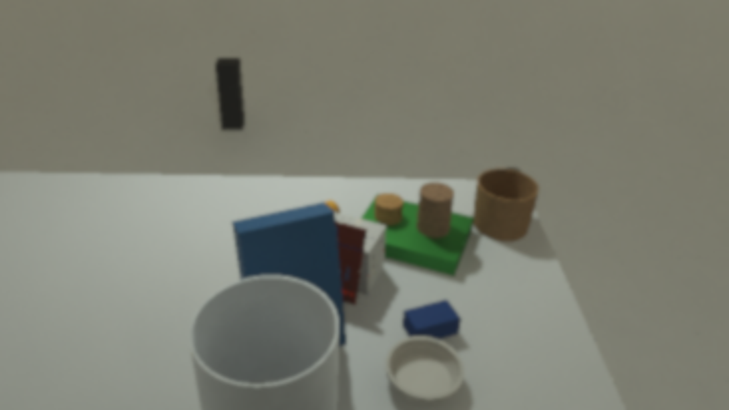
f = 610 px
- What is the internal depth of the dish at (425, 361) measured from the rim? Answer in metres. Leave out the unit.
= 0.019
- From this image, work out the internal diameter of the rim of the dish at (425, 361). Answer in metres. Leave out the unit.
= 0.080
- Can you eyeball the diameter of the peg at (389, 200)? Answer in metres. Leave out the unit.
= 0.043
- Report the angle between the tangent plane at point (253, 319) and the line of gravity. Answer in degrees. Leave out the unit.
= 0
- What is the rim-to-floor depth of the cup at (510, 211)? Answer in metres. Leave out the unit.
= 0.073
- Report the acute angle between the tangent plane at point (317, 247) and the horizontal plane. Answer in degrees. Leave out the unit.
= 75
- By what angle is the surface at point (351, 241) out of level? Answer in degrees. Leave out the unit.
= 74
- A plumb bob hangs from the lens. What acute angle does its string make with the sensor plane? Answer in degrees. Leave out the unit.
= 35
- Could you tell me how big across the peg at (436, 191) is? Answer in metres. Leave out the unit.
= 0.049
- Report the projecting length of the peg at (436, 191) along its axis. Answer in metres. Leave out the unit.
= 0.065
